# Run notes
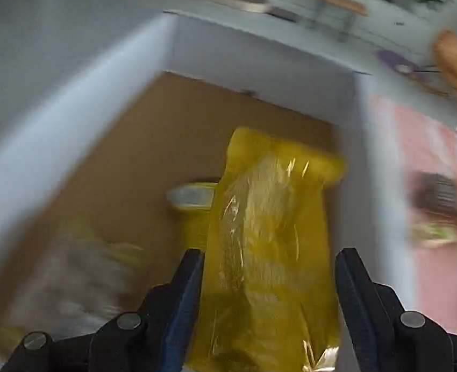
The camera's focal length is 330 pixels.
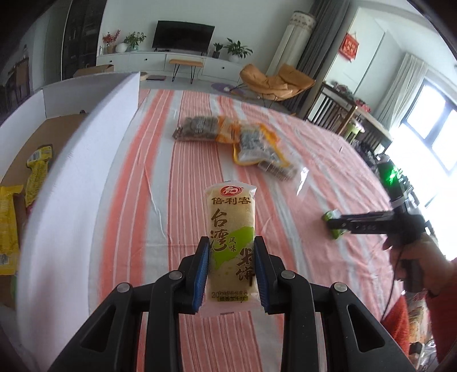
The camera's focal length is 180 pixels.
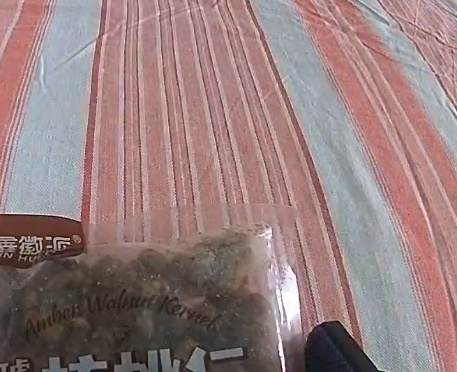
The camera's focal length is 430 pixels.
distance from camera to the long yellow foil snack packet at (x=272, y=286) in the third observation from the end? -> 11.0cm
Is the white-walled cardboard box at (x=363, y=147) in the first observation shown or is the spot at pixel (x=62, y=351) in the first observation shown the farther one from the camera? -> The white-walled cardboard box at (x=363, y=147) in the first observation shown
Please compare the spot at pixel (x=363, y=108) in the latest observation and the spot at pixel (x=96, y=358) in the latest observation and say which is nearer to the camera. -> The spot at pixel (x=96, y=358) in the latest observation
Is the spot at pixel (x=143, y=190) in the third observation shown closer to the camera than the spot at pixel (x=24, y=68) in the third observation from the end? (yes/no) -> Yes
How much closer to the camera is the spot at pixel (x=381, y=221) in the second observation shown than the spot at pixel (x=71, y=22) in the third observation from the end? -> 164.6cm
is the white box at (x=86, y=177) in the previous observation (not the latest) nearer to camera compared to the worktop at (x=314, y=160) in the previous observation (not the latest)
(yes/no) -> Yes
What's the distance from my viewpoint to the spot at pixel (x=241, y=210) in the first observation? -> 12.7cm
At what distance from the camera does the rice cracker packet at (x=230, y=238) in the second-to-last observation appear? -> 11.3cm
